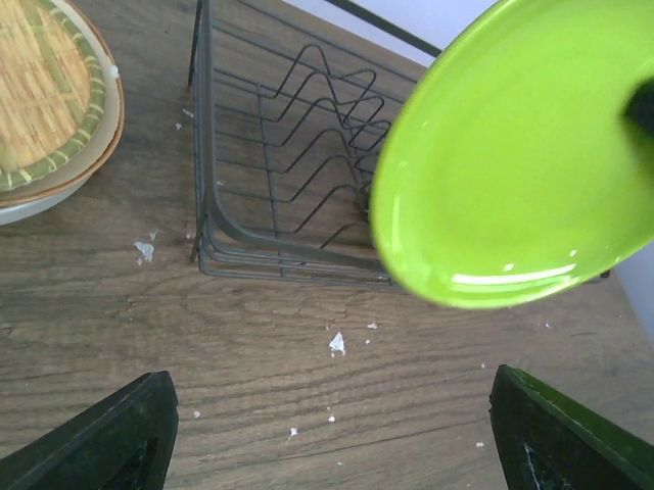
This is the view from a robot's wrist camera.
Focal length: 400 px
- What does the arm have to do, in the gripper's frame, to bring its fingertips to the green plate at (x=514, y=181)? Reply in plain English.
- The fingertips will meet the green plate at (x=514, y=181) after a gripper-frame move of 0.081 m to the right, 0.024 m up and 0.102 m forward.
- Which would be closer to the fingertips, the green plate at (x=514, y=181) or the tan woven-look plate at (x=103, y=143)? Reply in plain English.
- Pretty sure it's the green plate.
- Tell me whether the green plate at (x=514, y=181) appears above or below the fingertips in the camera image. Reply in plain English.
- In the camera image, the green plate at (x=514, y=181) is above the fingertips.
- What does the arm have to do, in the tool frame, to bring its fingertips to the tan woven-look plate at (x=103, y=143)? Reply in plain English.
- The gripper should go 0.146 m to the left, 0.026 m up and 0.186 m forward.
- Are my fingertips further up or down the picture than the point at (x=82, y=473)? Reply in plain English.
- In the picture, the fingertips appear further up.
